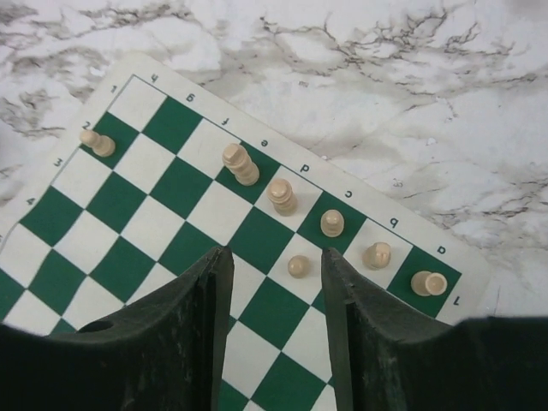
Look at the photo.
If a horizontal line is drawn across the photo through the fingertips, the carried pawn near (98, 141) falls above it.
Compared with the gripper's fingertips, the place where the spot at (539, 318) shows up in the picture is lower.
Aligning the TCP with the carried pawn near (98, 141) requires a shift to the left.
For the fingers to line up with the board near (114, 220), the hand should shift 13 centimetres to the left.
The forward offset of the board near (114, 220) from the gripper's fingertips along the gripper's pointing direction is 9 centimetres.
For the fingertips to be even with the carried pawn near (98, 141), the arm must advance 14 centimetres.
